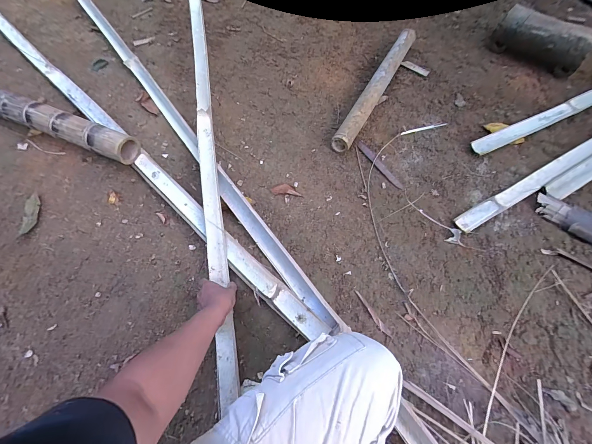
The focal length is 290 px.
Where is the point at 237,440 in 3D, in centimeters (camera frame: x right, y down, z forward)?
(-7.1, 26.5, 35.0)

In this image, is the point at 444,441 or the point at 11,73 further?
the point at 11,73

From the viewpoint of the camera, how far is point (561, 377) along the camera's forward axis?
0.59 metres

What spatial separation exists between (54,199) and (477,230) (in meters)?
1.13

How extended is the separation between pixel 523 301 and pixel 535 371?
14.1cm

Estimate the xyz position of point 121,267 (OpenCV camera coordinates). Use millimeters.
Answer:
(-431, 112, 711)

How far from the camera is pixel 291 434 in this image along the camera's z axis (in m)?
0.35

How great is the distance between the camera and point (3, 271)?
2.326 ft

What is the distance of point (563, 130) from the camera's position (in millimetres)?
895

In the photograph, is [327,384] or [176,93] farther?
[176,93]

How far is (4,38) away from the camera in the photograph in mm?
1121

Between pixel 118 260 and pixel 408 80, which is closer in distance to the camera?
pixel 118 260

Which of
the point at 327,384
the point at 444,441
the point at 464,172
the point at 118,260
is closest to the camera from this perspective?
the point at 327,384

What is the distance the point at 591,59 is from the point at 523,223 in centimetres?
81.6

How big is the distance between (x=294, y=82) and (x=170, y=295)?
788 millimetres

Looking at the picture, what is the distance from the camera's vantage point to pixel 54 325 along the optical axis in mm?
647

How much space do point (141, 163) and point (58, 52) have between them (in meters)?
0.77

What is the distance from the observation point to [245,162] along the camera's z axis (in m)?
0.85

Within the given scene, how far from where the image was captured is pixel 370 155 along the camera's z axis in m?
0.86

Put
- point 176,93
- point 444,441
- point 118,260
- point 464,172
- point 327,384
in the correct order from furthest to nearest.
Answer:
point 176,93 → point 464,172 → point 118,260 → point 444,441 → point 327,384

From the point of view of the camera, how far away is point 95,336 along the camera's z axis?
2.070 ft

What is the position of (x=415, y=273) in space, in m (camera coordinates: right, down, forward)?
(0.288, 0.124, 0.693)

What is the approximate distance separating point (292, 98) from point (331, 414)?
2.924 ft
